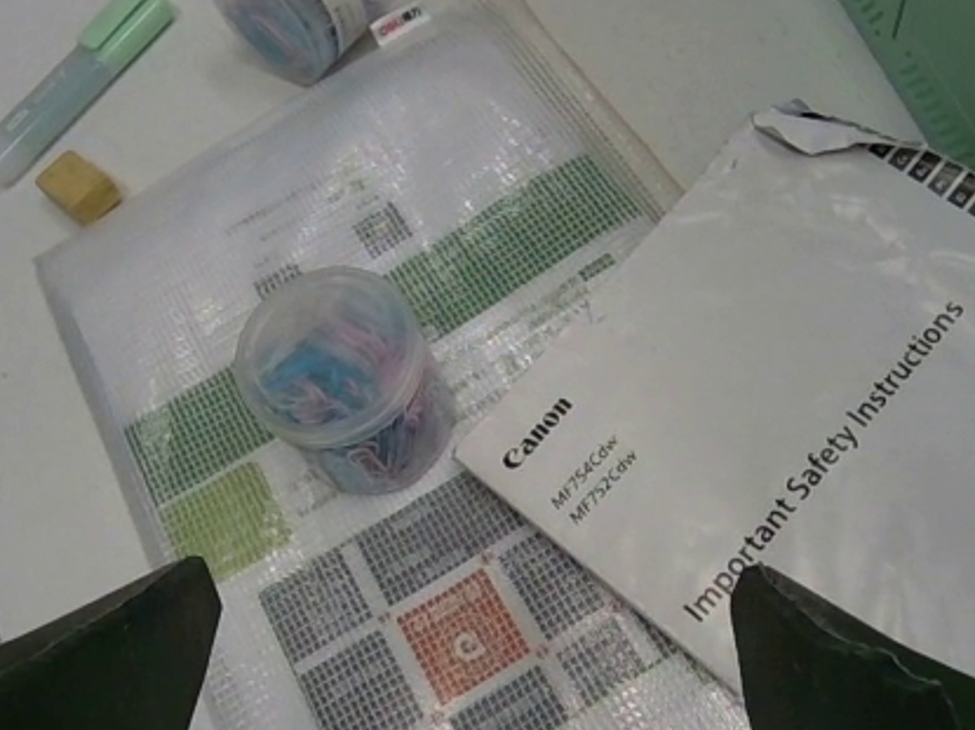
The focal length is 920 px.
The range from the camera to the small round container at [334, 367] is 29 centimetres.
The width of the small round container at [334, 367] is 6 centimetres.
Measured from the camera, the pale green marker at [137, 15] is 43 centimetres away.
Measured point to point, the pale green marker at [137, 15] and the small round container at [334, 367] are 26 centimetres apart.
